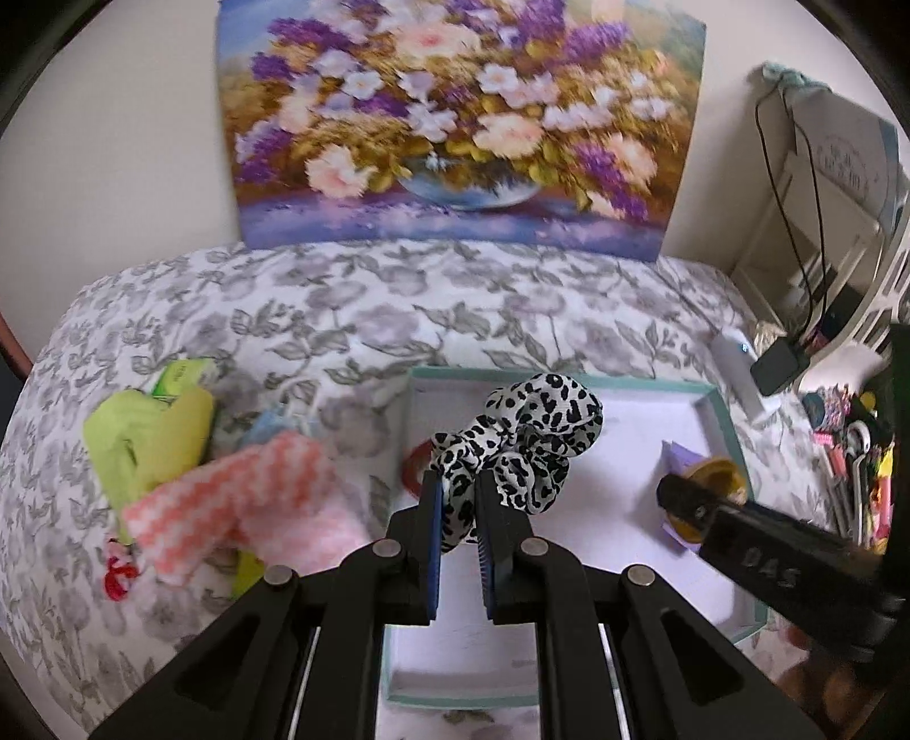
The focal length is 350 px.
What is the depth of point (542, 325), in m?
0.337
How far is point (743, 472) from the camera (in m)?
0.224
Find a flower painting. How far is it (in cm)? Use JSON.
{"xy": [532, 122], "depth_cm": 30.3}
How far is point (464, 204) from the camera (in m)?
0.385
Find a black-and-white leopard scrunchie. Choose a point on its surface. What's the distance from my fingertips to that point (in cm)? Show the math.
Where the fingertips would meet: at (453, 482), depth: about 13.1 cm
Black-and-white leopard scrunchie: at (538, 422), depth: about 13.8 cm
Forward = object depth - fingertip depth = 13.8 - 13.1 = 0.7 cm
Right of the fingertips: about 3.5 cm
Down from the fingertips: about -2.2 cm
Straight-line distance = sqrt(forward^2 + right^2 + down^2) = sqrt(0.7^2 + 3.5^2 + (-2.2)^2) = 4.2 cm
